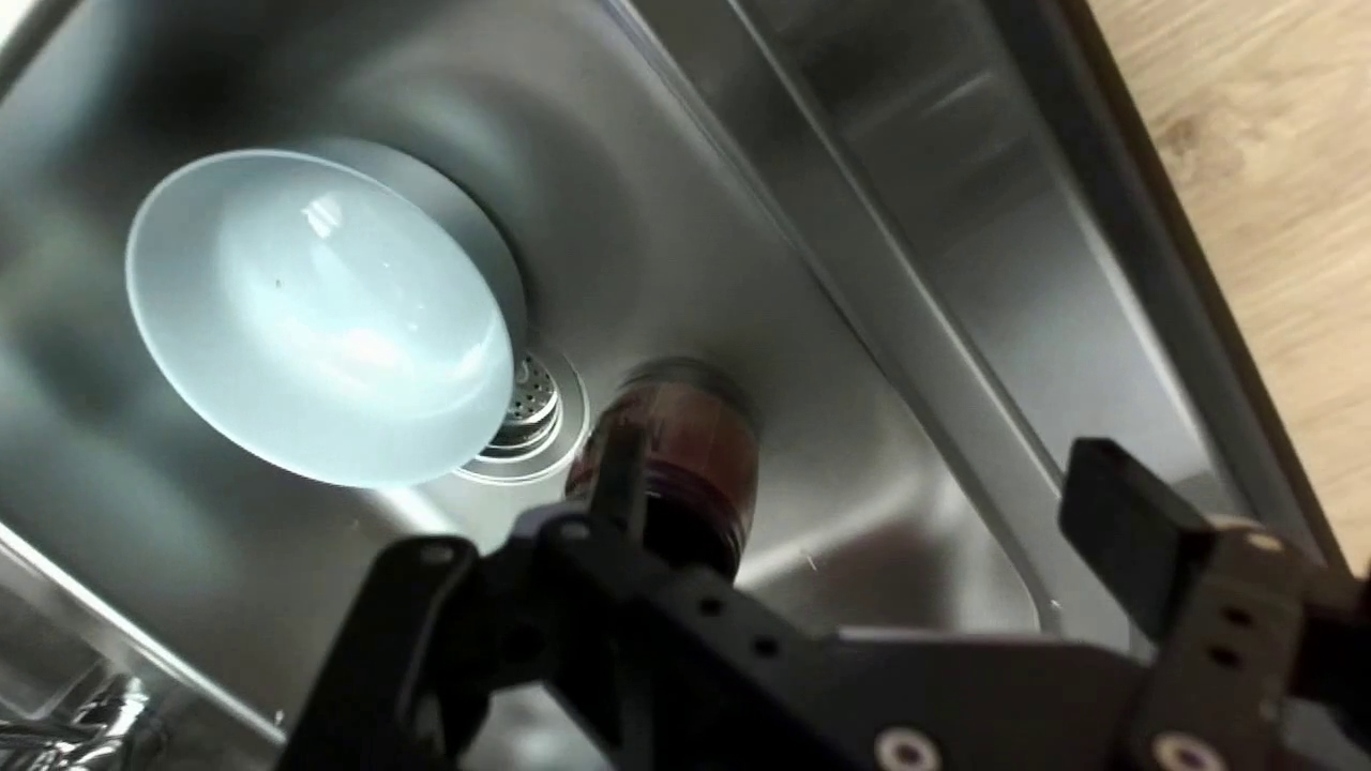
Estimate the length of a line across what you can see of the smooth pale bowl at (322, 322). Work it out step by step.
Real size ~ 18.3 cm
Edges: (142, 337), (524, 296)
Size in pixels = sqrt((524 - 142)**2 + (337 - 296)**2) = 384 px
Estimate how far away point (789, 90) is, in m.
0.21
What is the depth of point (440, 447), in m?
0.42
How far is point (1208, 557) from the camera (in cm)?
11.4
